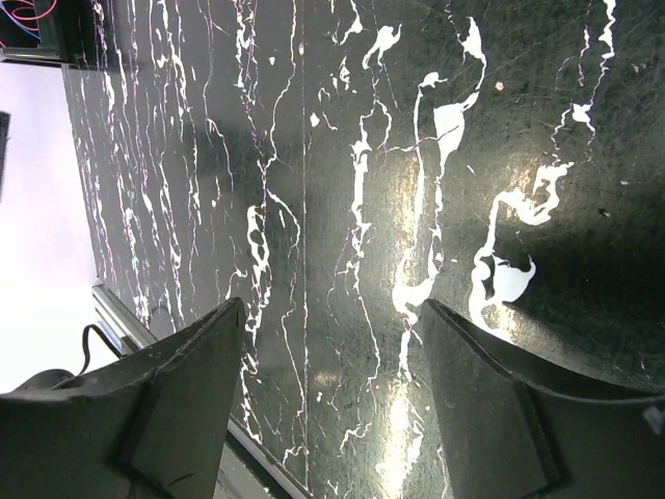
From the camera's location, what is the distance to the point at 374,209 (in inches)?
7.49

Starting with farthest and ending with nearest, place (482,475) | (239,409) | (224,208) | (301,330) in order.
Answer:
(239,409), (224,208), (301,330), (482,475)

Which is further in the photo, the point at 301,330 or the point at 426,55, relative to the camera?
the point at 301,330

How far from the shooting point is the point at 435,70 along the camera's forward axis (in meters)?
0.15

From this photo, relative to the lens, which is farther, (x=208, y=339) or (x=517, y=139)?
(x=517, y=139)

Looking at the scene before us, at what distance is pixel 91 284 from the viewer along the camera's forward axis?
0.77 m

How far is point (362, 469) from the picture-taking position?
0.24 metres

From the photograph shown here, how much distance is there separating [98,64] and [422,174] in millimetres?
470

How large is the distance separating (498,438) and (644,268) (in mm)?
75

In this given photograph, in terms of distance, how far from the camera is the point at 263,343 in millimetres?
299

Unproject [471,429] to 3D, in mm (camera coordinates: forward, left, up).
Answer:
(95, -32, -41)

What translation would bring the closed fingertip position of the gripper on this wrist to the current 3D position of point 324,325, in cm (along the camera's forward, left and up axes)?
(8.8, 0.5, -2.2)

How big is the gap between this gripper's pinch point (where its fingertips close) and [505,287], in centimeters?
6.4

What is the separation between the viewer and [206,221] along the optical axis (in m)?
0.33

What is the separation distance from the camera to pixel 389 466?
219 mm

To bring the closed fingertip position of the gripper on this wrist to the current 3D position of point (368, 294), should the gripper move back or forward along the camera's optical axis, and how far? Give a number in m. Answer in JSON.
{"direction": "forward", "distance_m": 0.055}

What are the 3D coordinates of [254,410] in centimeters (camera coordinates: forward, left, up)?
(33.5, 6.8, -12.9)

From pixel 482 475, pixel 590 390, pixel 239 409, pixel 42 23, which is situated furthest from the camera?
pixel 42 23

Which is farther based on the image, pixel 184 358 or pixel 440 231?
pixel 440 231

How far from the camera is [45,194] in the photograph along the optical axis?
0.68 m

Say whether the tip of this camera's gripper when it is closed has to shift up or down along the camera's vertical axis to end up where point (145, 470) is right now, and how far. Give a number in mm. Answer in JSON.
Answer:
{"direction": "down", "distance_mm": 19}

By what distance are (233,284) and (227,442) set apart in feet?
0.58

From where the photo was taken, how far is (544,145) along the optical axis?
5.11 inches

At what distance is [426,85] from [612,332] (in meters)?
0.11

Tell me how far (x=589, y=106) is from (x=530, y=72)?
0.071 ft

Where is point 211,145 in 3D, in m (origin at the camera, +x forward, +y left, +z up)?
(0.298, 0.092, 0.080)

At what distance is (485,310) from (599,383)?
85 millimetres
